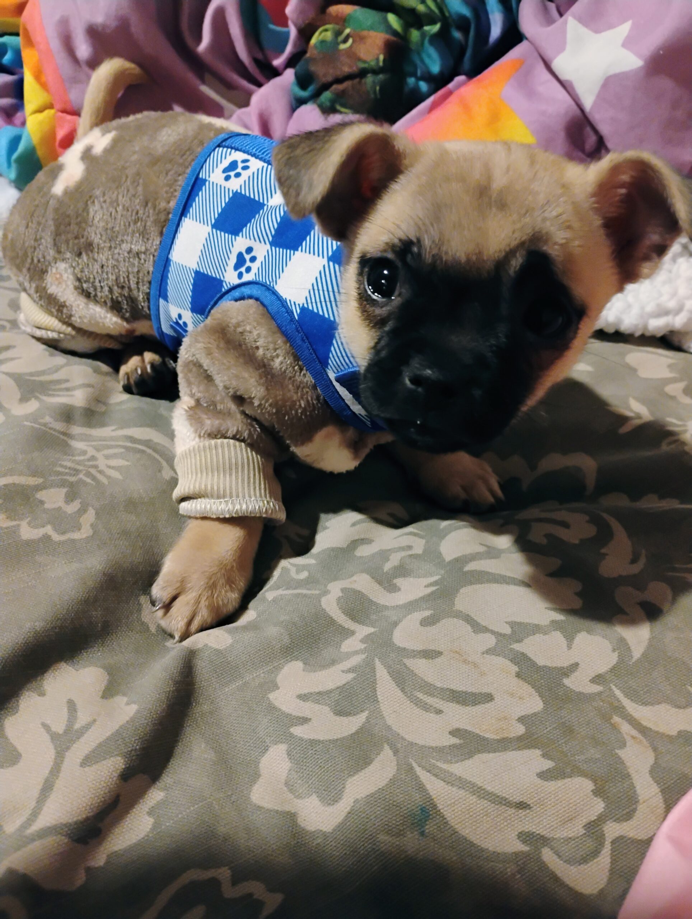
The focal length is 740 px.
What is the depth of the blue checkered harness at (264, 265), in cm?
43.0
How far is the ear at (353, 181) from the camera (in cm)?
36.2
